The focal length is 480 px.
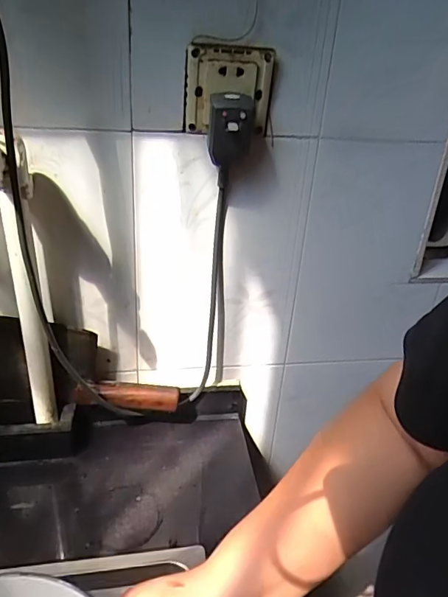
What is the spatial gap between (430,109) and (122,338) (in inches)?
17.42

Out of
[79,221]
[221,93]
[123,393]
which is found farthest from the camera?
[123,393]

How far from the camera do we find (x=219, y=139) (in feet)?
1.493

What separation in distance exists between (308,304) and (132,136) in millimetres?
298

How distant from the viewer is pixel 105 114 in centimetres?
66.7

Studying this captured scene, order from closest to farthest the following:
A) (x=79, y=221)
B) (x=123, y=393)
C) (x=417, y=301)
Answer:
(x=79, y=221)
(x=123, y=393)
(x=417, y=301)

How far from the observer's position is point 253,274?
581 millimetres

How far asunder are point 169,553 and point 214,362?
0.238 meters

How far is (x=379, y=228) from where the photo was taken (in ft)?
1.946

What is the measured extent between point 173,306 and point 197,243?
0.087 m

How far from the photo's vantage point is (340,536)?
0.345 m

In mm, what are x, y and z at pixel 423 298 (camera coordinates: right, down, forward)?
(268, 0, 639)

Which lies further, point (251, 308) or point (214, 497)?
point (251, 308)

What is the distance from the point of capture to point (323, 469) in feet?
1.180

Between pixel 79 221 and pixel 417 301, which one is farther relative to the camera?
pixel 417 301

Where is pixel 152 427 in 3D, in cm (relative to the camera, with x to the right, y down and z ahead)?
(-9.5, 17.1, 62.8)

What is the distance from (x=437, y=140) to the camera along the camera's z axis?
1.765 feet

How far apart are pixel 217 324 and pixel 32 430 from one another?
25.2 cm

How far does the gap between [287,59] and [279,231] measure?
18.2cm

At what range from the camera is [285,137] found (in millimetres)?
502

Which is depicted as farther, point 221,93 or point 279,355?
point 279,355

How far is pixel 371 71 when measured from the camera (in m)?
0.511

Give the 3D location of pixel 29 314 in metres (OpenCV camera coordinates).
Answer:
(-0.208, 0.017, 0.510)
